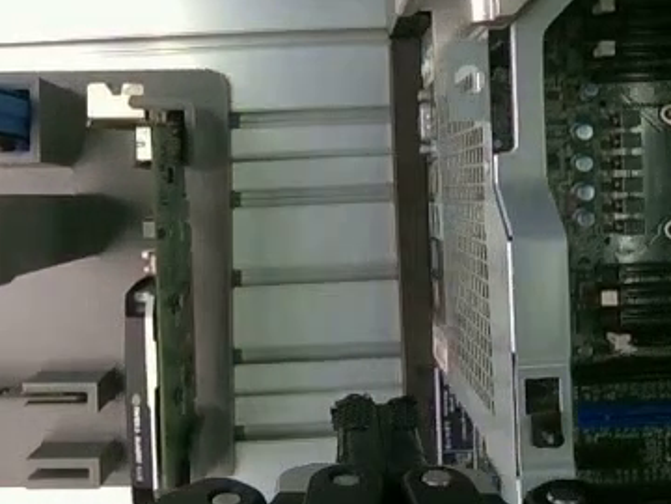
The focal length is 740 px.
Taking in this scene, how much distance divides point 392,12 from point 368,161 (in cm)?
7.6

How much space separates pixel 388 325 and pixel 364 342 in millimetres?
15

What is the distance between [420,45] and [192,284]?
0.163m

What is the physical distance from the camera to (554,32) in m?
0.346

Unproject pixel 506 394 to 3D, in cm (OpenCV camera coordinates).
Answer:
(5.0, 4.2, 21.9)

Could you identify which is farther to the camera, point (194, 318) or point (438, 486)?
point (194, 318)

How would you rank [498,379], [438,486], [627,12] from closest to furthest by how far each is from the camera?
[438,486] → [498,379] → [627,12]

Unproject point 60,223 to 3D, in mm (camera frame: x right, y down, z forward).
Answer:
(-113, -12, 301)

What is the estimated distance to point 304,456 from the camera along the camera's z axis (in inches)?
15.19

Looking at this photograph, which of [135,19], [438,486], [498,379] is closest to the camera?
[438,486]

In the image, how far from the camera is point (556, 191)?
355 millimetres

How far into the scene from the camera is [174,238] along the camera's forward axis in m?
0.311

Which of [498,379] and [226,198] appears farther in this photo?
[226,198]

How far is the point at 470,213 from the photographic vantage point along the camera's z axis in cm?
25.5

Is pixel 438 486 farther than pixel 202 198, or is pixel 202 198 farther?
pixel 202 198

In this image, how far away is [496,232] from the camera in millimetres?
217

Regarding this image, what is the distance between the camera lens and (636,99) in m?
0.350

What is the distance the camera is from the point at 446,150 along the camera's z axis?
0.296 m

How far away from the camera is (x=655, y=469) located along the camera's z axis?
36.8 centimetres

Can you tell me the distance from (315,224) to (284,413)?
0.322 feet

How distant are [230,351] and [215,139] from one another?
0.108m

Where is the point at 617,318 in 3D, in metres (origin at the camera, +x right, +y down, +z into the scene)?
(0.135, 0.031, 0.353)

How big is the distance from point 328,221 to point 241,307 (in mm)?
63
